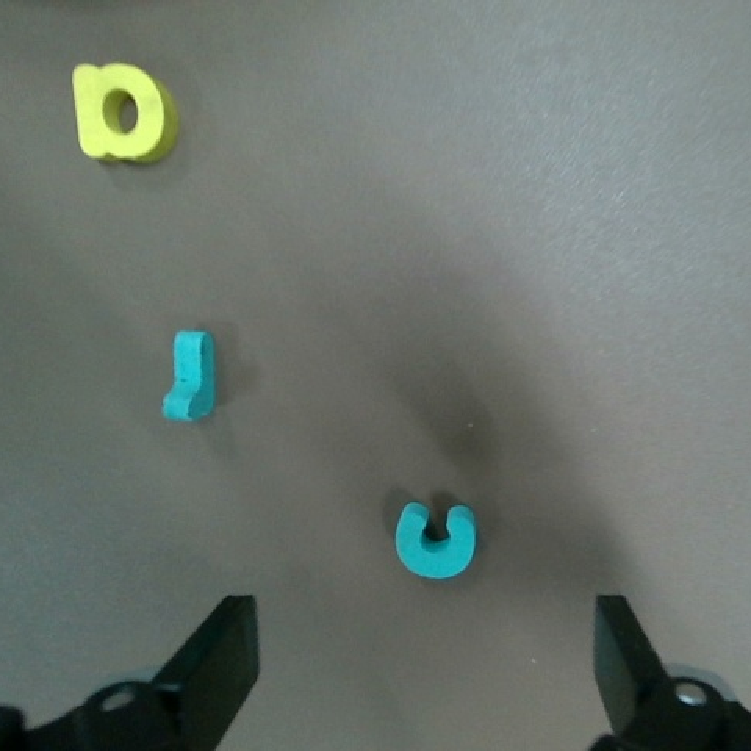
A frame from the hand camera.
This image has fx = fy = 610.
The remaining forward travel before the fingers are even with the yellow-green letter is 0.014 m.
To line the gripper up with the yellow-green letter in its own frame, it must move 0.142 m up.
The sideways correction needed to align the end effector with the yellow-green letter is 0.089 m to the left.
